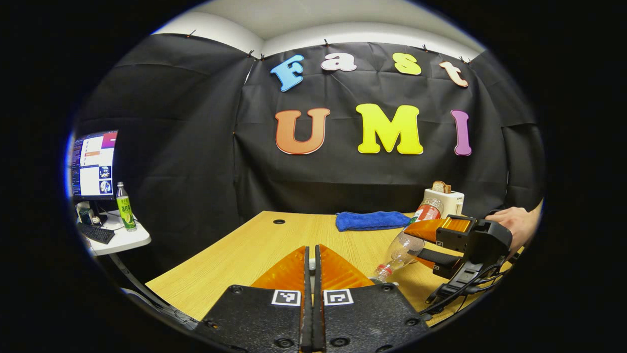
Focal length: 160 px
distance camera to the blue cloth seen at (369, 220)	62.4 cm
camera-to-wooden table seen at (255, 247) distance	41.2 cm
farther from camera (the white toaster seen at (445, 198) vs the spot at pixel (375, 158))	the spot at pixel (375, 158)
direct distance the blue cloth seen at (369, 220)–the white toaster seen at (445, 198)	35.8 cm
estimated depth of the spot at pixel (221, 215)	78.0 cm
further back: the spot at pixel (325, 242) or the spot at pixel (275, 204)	the spot at pixel (275, 204)
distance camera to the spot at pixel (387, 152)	73.2 cm
